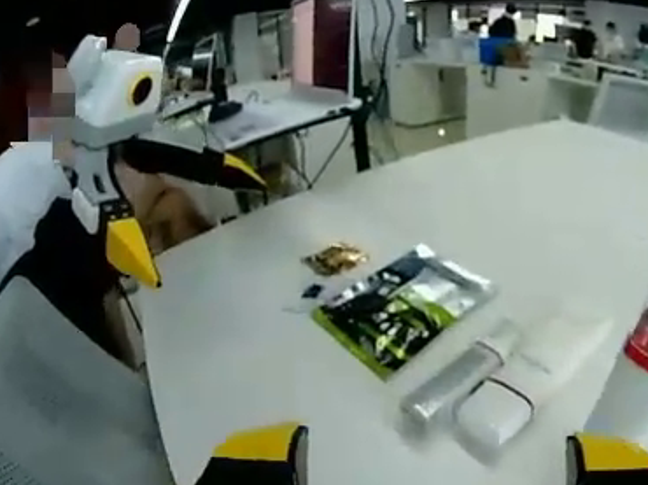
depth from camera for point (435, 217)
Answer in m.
0.505

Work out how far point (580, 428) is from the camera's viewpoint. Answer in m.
0.195

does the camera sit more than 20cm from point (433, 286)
yes

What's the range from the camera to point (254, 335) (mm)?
369

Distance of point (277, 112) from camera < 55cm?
no

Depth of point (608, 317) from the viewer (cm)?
27.3

